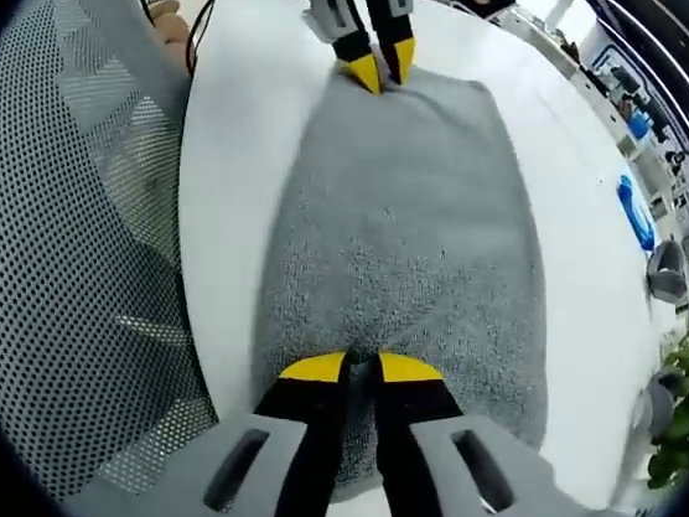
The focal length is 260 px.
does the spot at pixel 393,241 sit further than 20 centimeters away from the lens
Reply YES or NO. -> NO.
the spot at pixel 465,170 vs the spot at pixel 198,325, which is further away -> The spot at pixel 465,170.
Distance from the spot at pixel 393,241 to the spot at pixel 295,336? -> 7.4 centimeters.
